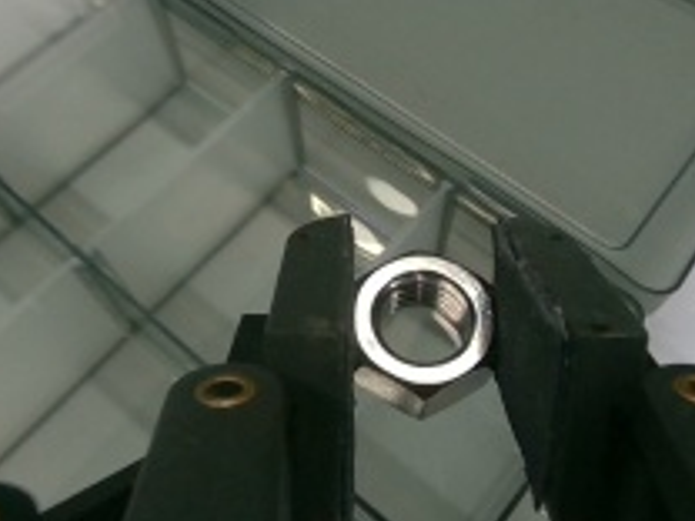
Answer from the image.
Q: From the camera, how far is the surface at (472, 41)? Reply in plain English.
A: Somewhere near 22.3 cm.
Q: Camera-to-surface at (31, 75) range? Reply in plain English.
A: About 17.5 cm from the camera.
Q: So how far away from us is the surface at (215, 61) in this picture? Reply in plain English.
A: 20.6 cm or so.
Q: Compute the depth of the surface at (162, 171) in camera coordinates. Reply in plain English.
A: 20.9 cm, roughly.
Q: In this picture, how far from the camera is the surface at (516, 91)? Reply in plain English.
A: Close to 21.4 cm.
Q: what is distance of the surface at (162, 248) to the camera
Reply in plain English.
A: Somewhere near 17.3 cm.
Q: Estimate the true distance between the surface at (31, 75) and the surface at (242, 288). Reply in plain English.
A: Approximately 7.3 cm.
